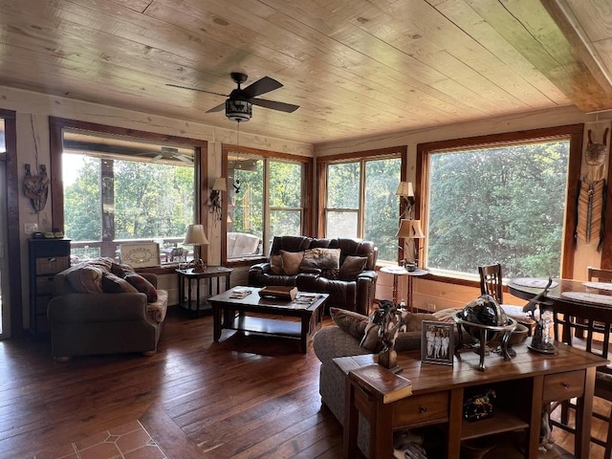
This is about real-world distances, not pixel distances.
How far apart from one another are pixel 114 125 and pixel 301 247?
3011 mm

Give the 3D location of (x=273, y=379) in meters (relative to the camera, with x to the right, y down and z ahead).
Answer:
(-0.28, 1.26, 3.03)

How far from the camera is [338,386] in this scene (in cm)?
235

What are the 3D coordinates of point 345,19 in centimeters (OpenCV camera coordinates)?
(23, -124, 212)

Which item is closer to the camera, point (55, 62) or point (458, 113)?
point (55, 62)

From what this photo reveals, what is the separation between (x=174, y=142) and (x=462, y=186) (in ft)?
12.8

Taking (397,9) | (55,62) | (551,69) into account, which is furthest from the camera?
(55,62)

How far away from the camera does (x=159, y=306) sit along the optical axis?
355cm

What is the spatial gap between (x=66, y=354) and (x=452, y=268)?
14.8 ft

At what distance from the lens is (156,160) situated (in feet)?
16.1

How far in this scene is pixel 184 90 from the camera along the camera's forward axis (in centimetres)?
352

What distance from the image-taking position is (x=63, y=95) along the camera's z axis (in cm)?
386

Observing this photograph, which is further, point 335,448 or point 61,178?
point 61,178

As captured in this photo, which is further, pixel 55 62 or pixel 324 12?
pixel 55 62

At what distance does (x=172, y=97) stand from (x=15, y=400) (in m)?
2.97

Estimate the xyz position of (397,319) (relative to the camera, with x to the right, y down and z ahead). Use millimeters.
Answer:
(442, 437, 1741)

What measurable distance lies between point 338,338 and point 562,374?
47.5 inches

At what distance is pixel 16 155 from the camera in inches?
148

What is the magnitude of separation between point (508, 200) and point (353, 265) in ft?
6.91

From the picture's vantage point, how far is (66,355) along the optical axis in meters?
3.24

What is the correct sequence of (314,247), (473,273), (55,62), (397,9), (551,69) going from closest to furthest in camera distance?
(397,9)
(551,69)
(55,62)
(473,273)
(314,247)

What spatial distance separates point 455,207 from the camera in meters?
4.85

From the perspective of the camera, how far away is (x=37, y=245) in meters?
3.67
